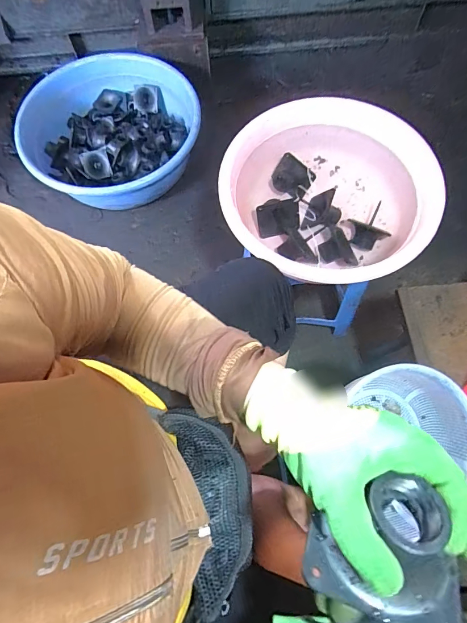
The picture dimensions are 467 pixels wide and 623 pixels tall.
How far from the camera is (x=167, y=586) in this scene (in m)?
0.221

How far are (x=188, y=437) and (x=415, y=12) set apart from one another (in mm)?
2081

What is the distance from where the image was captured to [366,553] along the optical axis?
0.208 meters

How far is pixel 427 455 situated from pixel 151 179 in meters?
1.183

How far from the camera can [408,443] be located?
0.228 m

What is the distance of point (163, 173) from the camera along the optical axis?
4.090 ft

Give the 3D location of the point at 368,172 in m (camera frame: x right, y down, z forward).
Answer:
(0.312, -0.321, 0.854)

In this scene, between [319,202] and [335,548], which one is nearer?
[335,548]

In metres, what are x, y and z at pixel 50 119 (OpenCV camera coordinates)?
(-0.714, -0.750, 1.445)

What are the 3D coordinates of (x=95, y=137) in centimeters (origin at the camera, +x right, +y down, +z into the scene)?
(-50.6, -63.7, 135.7)

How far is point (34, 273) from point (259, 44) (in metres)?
1.882

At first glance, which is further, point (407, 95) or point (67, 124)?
point (407, 95)

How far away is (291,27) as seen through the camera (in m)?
1.639

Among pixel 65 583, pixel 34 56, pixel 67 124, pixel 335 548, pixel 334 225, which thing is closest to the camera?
pixel 65 583

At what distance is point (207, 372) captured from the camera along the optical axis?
290 mm

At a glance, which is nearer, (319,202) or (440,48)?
(319,202)

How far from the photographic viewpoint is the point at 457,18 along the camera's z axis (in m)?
1.598

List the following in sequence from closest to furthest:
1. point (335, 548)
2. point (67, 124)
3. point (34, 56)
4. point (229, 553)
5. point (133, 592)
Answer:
1. point (133, 592)
2. point (335, 548)
3. point (229, 553)
4. point (67, 124)
5. point (34, 56)

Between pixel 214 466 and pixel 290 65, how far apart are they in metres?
1.925

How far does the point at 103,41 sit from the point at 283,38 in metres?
0.805

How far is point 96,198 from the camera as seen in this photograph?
1231 millimetres

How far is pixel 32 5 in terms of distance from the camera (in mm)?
1503

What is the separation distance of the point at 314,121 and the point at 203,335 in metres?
0.727
